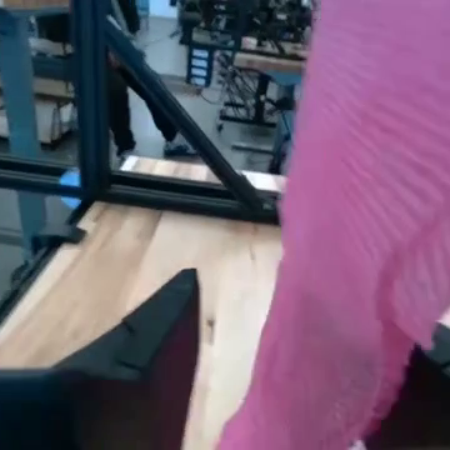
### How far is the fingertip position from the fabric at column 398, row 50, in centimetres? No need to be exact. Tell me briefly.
Measured from the fingertips, the fabric at column 398, row 50 is 7 cm away.

